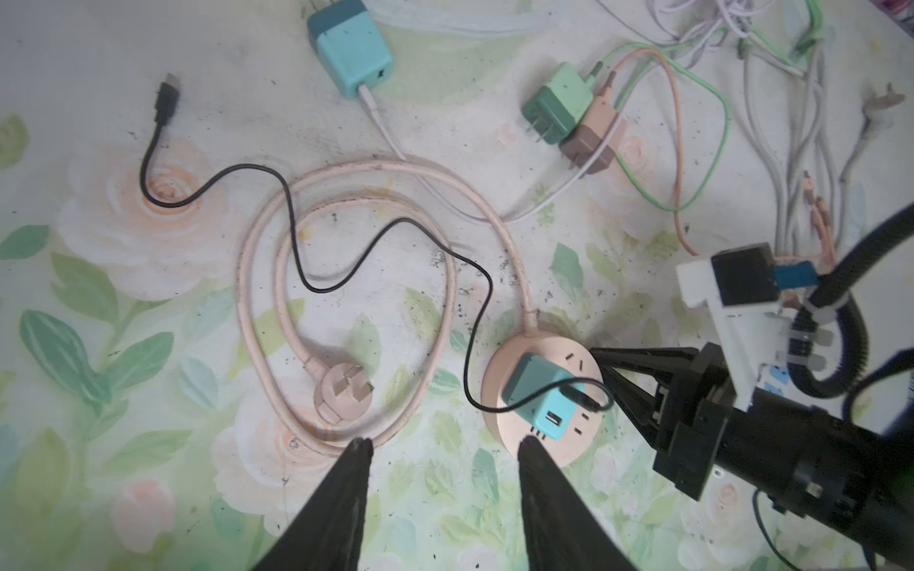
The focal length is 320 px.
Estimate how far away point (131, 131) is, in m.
0.200
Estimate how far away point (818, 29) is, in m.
0.384
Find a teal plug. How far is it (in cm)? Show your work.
Position in the image: (344, 34)
Edge pixels: (321, 63), (378, 30)
Span in pixels = √((378 − 321)² + (63 − 30)²) = 66 px
True span ≈ 4.4 cm
Distance from the camera = focal length × true span ÷ span in pixels = 320 × 4.4 ÷ 66 = 21.3 cm
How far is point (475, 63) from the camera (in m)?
0.267
